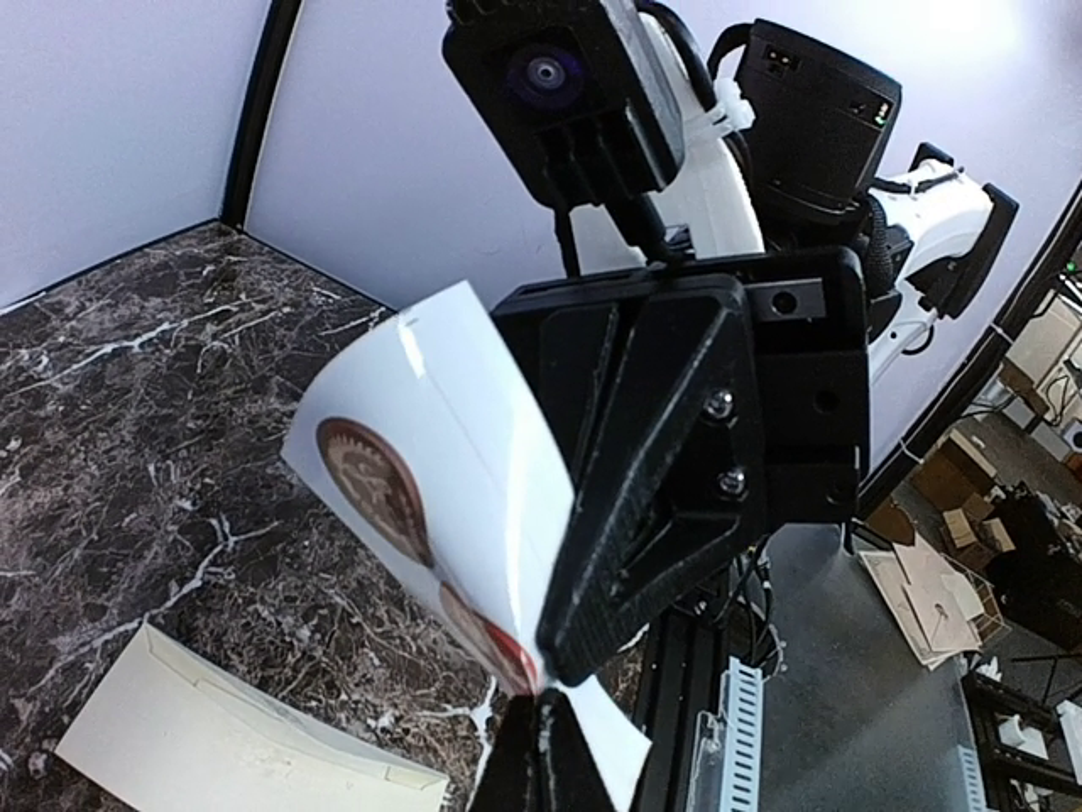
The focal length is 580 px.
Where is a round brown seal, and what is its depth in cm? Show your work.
Position in the image: (374, 477)
Opposite edges: (329, 419), (434, 558)
Size in the image = √((434 - 329)² + (558 - 419)²) = 174 px
Actual size ≈ 2.6 cm
Distance from the camera = focal length × actual size / size in the image = 580 × 2.6 / 174 = 8.7 cm
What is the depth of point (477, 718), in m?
0.356
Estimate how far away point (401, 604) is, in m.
0.405
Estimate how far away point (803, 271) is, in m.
0.123
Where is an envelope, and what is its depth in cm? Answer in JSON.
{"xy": [171, 735], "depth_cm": 25.7}
